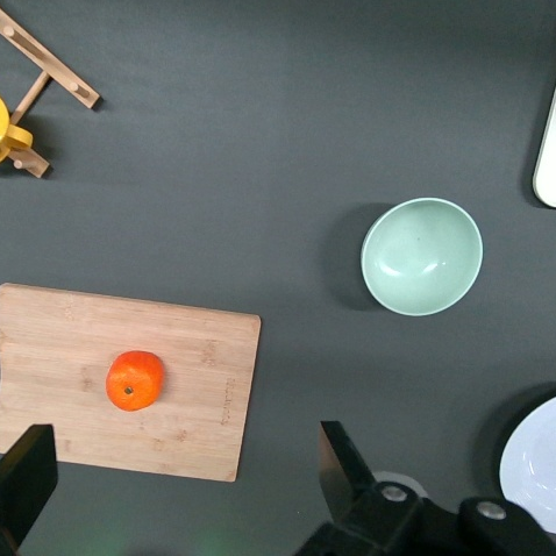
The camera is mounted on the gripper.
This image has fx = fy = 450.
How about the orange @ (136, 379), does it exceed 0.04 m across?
yes
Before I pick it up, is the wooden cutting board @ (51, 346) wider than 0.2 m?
yes
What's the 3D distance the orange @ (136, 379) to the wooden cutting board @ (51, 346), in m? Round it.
0.13 m
